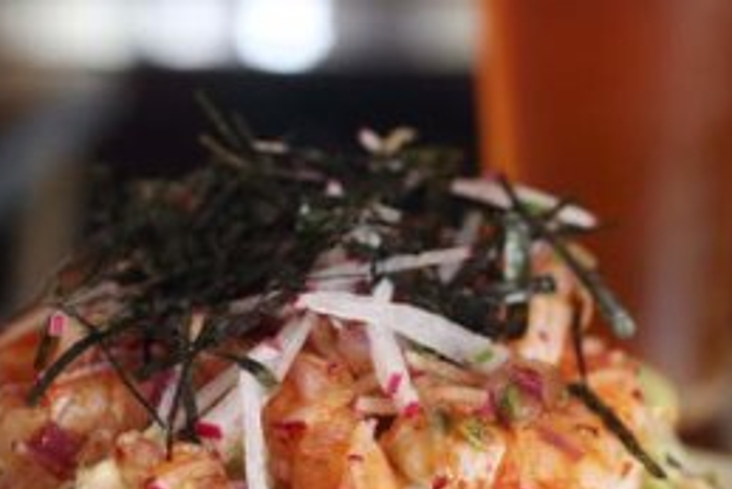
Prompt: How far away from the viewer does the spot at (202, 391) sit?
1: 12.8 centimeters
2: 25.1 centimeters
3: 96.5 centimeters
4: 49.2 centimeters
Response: 4: 49.2 centimeters

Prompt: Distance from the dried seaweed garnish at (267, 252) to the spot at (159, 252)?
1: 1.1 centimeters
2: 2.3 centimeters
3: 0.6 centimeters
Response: 2: 2.3 centimeters

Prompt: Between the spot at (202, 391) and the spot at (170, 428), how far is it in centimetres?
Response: 1.1 centimeters

